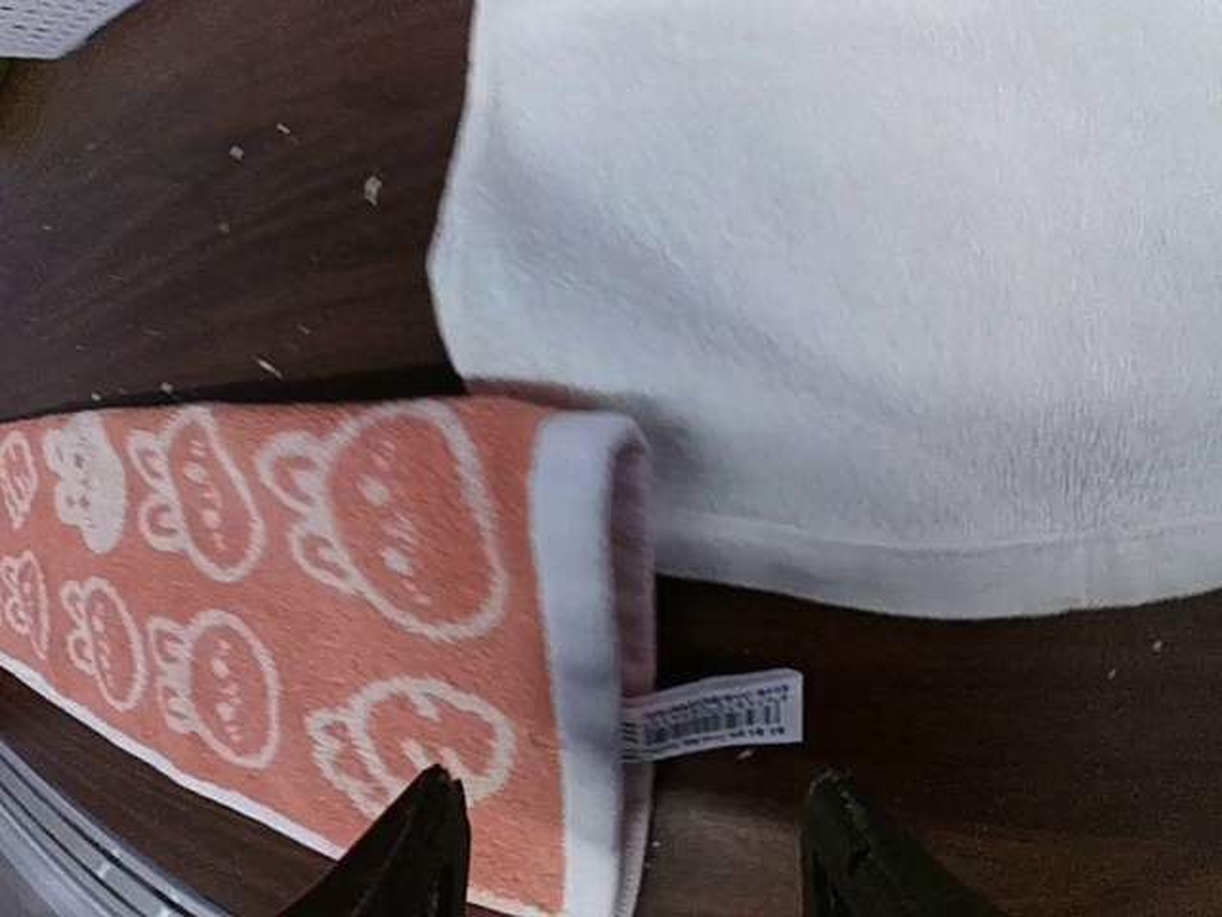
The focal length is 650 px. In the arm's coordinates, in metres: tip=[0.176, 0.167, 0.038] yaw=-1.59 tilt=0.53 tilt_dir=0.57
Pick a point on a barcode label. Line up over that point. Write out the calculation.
Barcode label: pixel (728, 711)
Going straight down, the gripper lands at: (673, 738)
Offset right in the image: about 0.010 m
Offset up in the image: about 0.004 m
Image right, in the arm's axes = (cos(yaw), sin(yaw)) = (cos(-1.59), sin(-1.59)) = (-0.019, -1.000)
Image up, in the arm's axes = (-sin(yaw), cos(yaw)) = (1.000, -0.019)
Move = offset right * image right + offset up * image up = 0.010 * (-0.019, -1.000) + 0.004 * (1.000, -0.019) = (0.004, -0.010) m
New position = tip + move = (0.176, 0.167) + (0.004, -0.010) = (0.180, 0.157) m
Distance to move = sqrt(0.004^2 + (-0.010)^2) = 0.011 m
Lined up before the move (within 0.02 m)? 0.011 < 0.02, so yes
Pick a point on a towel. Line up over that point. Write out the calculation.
Towel: pixel (302, 606)
Going straight down, the gripper lands at: (673, 738)
Offset right in the image: about -0.092 m
Offset up in the image: about 0.019 m
Image right, in the arm's axes = (cos(yaw), sin(yaw)) = (cos(-1.59), sin(-1.59)) = (-0.019, -1.000)
Image up, in the arm's axes = (-sin(yaw), cos(yaw)) = (1.000, -0.019)
Move = offset right * image right + offset up * image up = -0.092 * (-0.019, -1.000) + 0.019 * (1.000, -0.019) = (0.021, 0.092) m
New position = tip + move = (0.176, 0.167) + (0.021, 0.092) = (0.197, 0.259) m
Distance to move = sqrt(0.021^2 + 0.092^2) = 0.094 m
Lined up before the move (within 0.02 m)? 0.094 >= 0.02, so no
